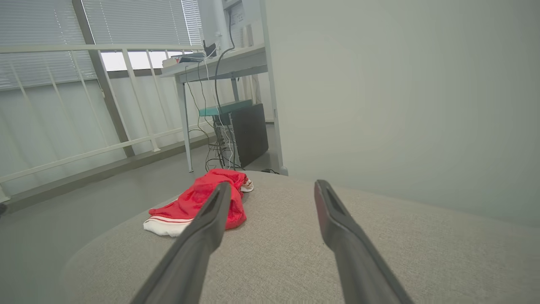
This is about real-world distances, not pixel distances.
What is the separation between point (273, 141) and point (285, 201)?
202.2cm

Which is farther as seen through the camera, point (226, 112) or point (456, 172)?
point (226, 112)

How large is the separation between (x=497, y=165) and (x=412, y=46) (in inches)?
14.06

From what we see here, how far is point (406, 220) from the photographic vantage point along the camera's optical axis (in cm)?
33.0

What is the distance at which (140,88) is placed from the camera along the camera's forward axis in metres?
2.252

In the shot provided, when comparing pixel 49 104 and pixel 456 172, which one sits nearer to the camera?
pixel 456 172

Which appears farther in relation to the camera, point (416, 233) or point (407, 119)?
point (407, 119)

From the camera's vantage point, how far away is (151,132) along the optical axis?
2.403 metres

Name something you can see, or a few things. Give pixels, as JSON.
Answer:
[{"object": "garment", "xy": [202, 202]}]

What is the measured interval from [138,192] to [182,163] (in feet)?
1.955

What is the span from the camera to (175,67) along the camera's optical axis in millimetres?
1376

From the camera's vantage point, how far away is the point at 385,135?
0.634m

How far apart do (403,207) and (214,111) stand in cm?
131.8

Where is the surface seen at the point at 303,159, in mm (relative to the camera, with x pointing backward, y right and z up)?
(-883, 143, 44)

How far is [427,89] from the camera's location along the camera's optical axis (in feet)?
1.725

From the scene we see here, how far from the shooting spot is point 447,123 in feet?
1.709

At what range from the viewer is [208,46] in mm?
1206

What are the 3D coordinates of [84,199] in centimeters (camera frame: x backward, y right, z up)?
(-173.9, -157.0, -25.4)
